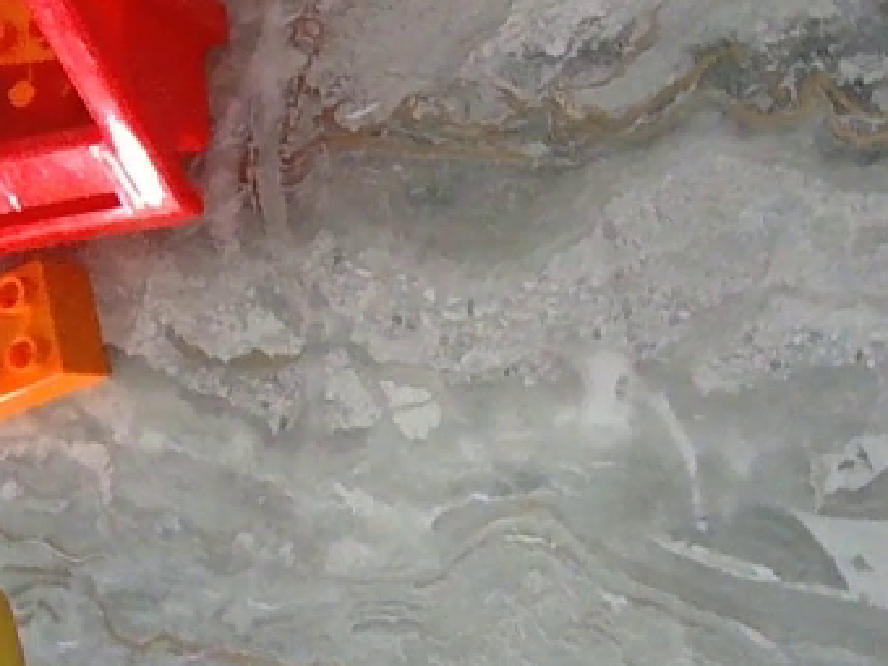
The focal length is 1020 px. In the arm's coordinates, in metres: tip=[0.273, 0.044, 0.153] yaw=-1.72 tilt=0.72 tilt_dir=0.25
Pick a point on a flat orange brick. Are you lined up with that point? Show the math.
Flat orange brick: pixel (3, 346)
Where the gripper would land if lowered vertically: (671, 536)
Error right in the picture ≈ -0.163 m
Error up in the picture ≈ 0.047 m
Picture right, in the arm's axes = (cos(yaw), sin(yaw)) = (cos(-1.72), sin(-1.72)) = (-0.149, -0.989)
Picture up, in the arm's axes = (-sin(yaw), cos(yaw)) = (0.989, -0.149)
Move = error right × picture right + error up × picture up = -0.163 × (-0.149, -0.989) + 0.047 × (0.989, -0.149) = (0.071, 0.154) m
Target = tip + move = (0.273, 0.044) + (0.071, 0.154) = (0.344, 0.198) m
Distance to move = √(0.071² + 0.154²) = 0.170 m
Lined up (within 0.02 m)? 0.170 ≥ 0.02, so no
